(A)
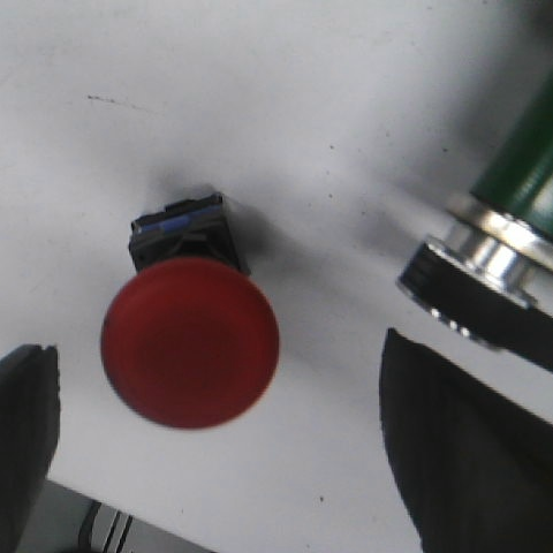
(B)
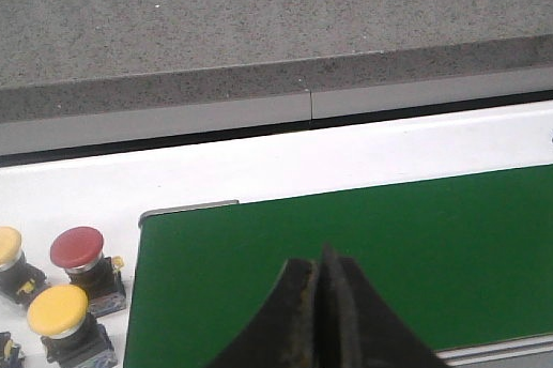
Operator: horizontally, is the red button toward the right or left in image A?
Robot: left
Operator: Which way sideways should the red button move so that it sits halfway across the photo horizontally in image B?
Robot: right
